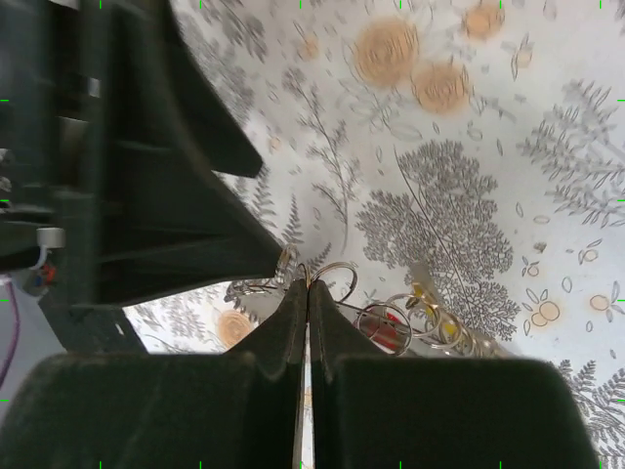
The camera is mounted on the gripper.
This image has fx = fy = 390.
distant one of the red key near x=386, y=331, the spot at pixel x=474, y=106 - The red key near x=386, y=331
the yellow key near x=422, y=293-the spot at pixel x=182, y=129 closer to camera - The spot at pixel x=182, y=129
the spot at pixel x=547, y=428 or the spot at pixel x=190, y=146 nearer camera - The spot at pixel x=547, y=428
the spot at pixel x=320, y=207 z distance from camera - 27 cm
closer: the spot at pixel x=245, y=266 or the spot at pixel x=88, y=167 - The spot at pixel x=88, y=167
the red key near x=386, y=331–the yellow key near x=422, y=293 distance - 4 cm
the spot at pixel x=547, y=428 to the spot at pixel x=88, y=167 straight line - 11 cm
